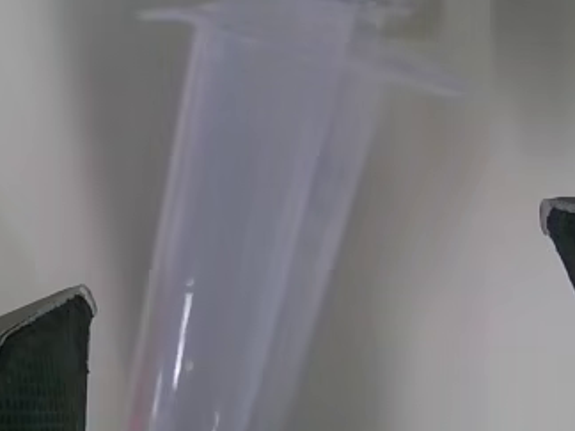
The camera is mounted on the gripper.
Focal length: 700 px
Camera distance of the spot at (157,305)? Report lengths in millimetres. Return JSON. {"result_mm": 155}
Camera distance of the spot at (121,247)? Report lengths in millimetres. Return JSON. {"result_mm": 160}
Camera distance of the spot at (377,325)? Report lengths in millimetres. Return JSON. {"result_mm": 142}
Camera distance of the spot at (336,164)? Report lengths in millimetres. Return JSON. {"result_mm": 133}
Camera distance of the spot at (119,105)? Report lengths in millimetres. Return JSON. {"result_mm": 153}
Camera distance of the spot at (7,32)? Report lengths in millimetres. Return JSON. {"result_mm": 164}
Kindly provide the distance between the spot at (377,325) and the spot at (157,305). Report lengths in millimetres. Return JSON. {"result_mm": 49}
